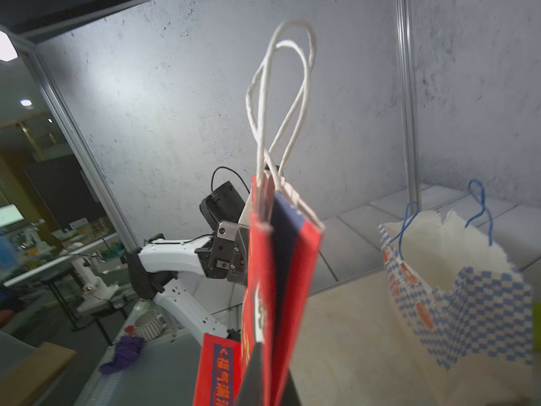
(1) How much distance separates the camera from the surface at (507, 311)? Use m.
Solution: roughly 0.358 m
(2) Measure the surface at (136, 355) to the surface at (172, 365), straight line. Use m.
Solution: roughly 0.165 m
(3) the camera and the surface at (172, 365) less than 2 m apart? Return a boolean.
Solution: true
(4) Quick one: depth of the surface at (149, 175)? Use m.
Solution: roughly 0.692 m
(5) Which is closest to the camera between the surface at (136, 355) and the surface at (88, 168)?
Solution: the surface at (88, 168)
(6) Please tell me the depth of the surface at (109, 261) as seen from the camera. Use m.
Solution: roughly 0.858 m
